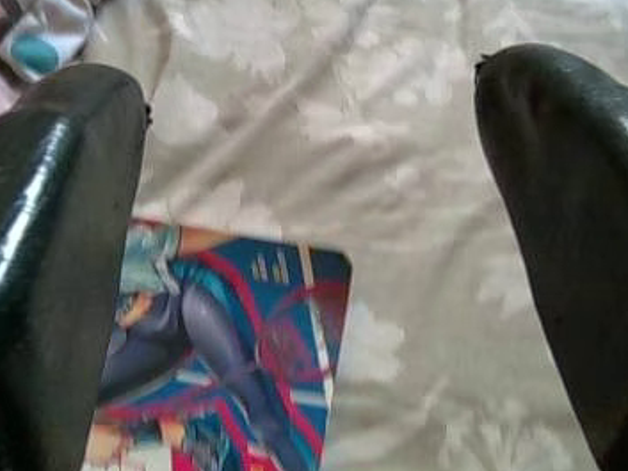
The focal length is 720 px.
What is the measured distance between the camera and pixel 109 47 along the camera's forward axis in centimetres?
44.5

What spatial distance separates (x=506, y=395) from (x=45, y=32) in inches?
13.26

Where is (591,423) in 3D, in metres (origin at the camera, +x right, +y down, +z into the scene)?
(0.030, 0.020, 0.079)

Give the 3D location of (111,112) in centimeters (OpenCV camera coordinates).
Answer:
(-2.4, -1.4, 8.0)

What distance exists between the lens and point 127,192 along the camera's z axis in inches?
3.62

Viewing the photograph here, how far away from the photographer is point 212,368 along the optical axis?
0.337 metres

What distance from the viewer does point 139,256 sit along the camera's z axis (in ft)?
1.185

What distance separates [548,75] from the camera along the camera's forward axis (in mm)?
80

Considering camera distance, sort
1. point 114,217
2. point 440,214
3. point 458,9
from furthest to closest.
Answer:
point 458,9
point 440,214
point 114,217

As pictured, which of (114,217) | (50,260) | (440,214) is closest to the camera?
(50,260)

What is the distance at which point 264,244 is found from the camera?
0.363m

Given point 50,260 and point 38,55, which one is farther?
point 38,55

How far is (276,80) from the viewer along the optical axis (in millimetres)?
442

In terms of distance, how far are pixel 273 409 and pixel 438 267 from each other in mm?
117

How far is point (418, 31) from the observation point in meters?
0.477

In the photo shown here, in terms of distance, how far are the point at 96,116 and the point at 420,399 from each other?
0.965 feet

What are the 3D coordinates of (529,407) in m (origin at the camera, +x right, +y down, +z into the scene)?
(0.101, 0.081, 0.344)

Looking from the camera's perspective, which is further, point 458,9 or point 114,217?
point 458,9

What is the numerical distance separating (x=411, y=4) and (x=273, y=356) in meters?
0.282

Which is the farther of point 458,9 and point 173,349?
point 458,9

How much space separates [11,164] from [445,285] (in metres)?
0.329

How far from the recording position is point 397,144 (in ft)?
1.388

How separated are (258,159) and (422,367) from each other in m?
0.150
